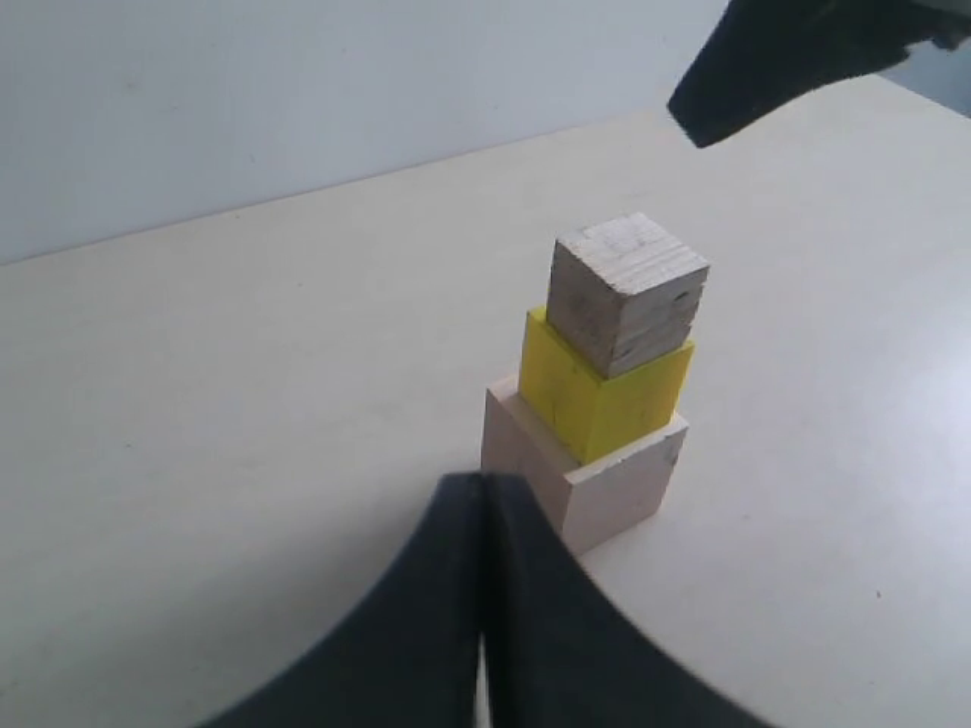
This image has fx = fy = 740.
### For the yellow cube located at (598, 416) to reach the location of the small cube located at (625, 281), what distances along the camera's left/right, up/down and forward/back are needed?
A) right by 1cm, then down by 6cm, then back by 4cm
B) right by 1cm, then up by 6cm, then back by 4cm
B

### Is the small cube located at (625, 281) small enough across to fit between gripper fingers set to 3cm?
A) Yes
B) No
B

